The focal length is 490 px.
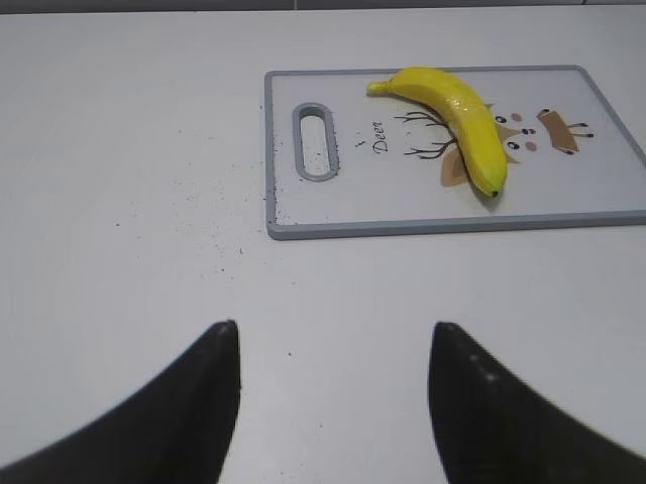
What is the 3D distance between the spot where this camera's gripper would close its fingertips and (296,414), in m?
0.224

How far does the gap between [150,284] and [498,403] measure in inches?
13.58

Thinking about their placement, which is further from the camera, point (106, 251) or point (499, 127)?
point (499, 127)

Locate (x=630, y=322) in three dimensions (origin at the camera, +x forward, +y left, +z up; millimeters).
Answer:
(365, -222, -69)

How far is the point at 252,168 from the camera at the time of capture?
1.523 feet

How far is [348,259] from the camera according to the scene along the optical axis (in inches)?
15.79

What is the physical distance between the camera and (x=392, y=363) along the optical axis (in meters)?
0.345

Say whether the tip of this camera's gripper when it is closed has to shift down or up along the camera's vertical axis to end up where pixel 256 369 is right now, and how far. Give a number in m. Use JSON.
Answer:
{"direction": "down", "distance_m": 0.066}

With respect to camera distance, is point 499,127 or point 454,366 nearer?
point 454,366

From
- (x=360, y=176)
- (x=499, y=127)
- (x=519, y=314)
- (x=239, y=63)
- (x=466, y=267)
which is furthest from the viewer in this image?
(x=239, y=63)

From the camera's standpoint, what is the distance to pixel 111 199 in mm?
440

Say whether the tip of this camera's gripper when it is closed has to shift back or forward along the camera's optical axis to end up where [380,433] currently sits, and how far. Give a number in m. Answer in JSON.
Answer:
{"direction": "forward", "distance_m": 0.196}

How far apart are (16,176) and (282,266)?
0.875 feet

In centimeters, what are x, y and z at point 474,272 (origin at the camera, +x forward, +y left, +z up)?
(39.2, -11.8, -3.5)

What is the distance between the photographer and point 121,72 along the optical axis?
559 millimetres

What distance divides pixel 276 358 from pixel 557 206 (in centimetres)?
27.0

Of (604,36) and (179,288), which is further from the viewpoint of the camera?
(604,36)

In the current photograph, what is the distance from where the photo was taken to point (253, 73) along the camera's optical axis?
558 mm

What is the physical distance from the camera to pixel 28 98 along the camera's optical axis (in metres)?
0.529

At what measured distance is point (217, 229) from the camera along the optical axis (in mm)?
419

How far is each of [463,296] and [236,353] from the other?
0.294 m

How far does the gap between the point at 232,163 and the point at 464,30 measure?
1.128 feet

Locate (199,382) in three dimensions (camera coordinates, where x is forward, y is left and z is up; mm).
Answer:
(88, 22, -27)

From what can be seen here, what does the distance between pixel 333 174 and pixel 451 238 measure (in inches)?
4.71

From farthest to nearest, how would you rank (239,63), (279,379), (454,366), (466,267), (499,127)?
(239,63), (499,127), (466,267), (279,379), (454,366)

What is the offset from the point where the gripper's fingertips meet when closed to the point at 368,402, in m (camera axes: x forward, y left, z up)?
(0.208, -0.026, -0.083)

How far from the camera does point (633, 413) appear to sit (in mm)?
324
